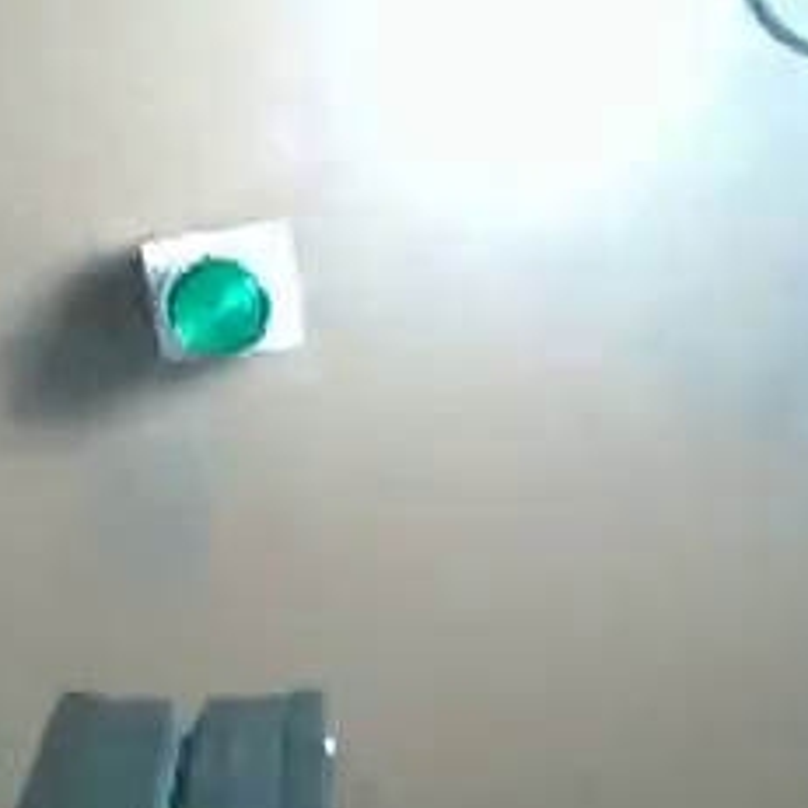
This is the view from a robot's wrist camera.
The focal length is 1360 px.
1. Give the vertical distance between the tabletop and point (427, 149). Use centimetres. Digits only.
0.0
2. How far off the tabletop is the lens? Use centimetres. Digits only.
37.9
